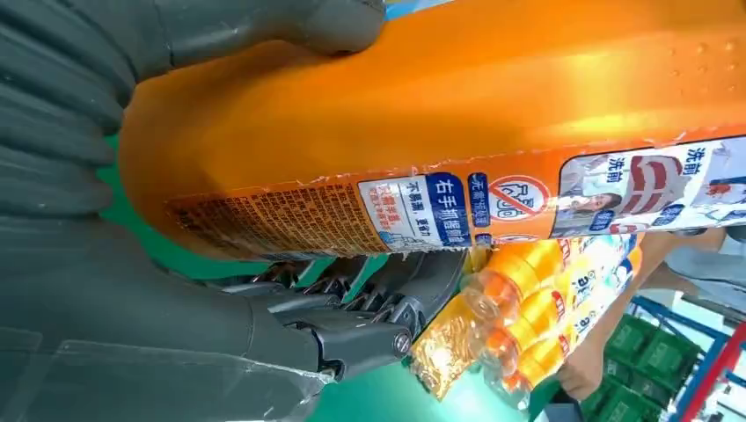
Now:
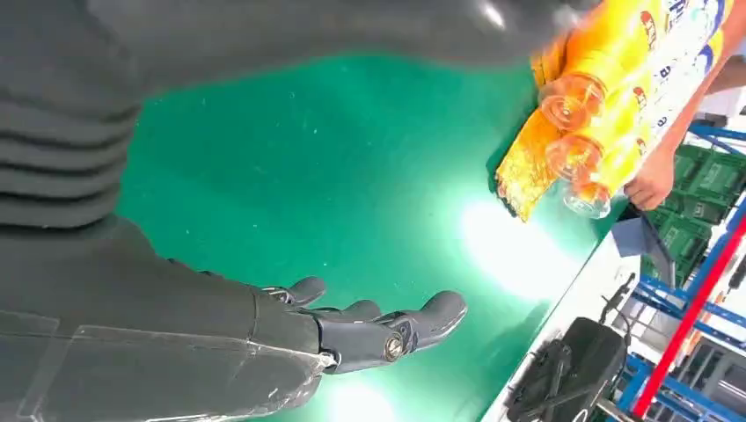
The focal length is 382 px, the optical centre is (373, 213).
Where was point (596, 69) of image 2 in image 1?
[512, 272]
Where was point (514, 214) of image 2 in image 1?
[427, 391]
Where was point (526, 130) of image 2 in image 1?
[447, 311]
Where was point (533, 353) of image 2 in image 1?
out of view
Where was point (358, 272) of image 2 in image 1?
out of view
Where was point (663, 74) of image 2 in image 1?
[581, 283]
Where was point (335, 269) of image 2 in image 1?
out of view
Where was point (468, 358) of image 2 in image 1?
out of view
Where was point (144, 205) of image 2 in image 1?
out of view
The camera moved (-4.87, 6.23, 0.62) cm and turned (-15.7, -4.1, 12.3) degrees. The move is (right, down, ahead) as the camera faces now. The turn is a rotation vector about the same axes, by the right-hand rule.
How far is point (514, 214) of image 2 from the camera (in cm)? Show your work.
Same point in image 1: (427, 391)
Lens distortion: small
Corrected for the turn = (427, 391) rotated by (15.7, 4.1, -12.3) degrees = (474, 261)
Parallax in y = 261 - 214 = 47 px
Pixels from centre = 261 - 213 = 48 px
Depth = (focal length × move down - pixels from centre × move ahead) / parallax = (382 × 6.23 - 48 × 0.62) / 47 = (2379.86 - 29.76) / 47 = 2350.1 / 47 = 50.0 cm
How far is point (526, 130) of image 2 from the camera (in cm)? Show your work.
Same point in image 1: (447, 311)
Lens distortion: small
Corrected for the turn = (447, 311) rotated by (15.7, 4.1, -12.3) degrees = (481, 185)
Parallax in y = 185 - 130 = 55 px
Pixels from centre = 185 - 213 = -28 px
Depth = (focal length × move down - pixels from centre × move ahead) / parallax = (382 × 6.23 - (-28) × 0.62) / 55 = (2379.86 - (-17.36)) / 55 = 2397.22 / 55 = 43.6 cm
